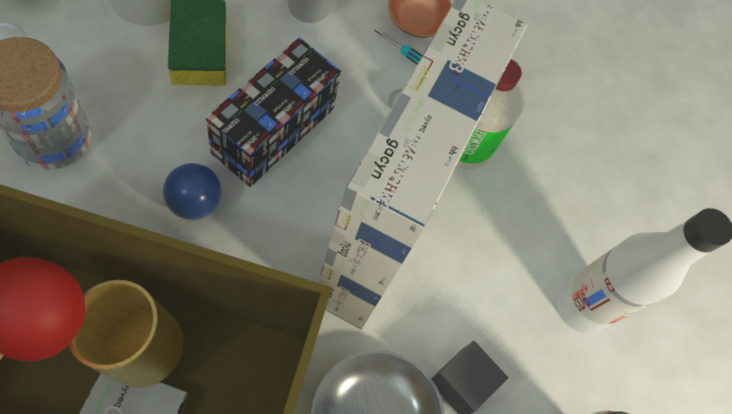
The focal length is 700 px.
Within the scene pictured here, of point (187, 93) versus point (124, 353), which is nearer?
point (124, 353)

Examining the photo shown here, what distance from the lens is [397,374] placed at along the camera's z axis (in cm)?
67.0

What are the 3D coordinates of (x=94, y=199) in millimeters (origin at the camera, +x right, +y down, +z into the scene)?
(-273, -7, 705)

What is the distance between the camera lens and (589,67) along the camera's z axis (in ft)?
2.823

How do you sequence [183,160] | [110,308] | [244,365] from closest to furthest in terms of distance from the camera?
[110,308]
[244,365]
[183,160]

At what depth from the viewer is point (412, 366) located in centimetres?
66.3

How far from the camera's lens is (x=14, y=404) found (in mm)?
619

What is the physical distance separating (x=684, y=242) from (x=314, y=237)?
1.147 ft

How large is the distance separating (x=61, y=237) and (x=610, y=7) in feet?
2.334

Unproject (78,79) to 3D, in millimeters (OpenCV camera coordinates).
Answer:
(-309, -137, 754)

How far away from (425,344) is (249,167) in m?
0.247

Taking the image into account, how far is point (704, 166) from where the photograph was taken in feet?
2.718

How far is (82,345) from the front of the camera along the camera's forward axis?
0.566m

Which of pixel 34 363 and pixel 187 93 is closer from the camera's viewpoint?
pixel 34 363

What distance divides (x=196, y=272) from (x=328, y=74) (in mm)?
254

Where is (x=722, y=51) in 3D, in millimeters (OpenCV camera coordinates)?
(458, -201, 902)

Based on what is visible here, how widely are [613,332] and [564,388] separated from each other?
0.276 ft

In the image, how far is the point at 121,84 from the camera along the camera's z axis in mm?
759

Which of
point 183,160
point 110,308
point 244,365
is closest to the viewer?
point 110,308

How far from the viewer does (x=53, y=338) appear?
19.57 inches

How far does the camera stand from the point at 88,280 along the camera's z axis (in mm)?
670

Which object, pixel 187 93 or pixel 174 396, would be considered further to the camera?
pixel 187 93

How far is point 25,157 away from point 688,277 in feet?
2.306
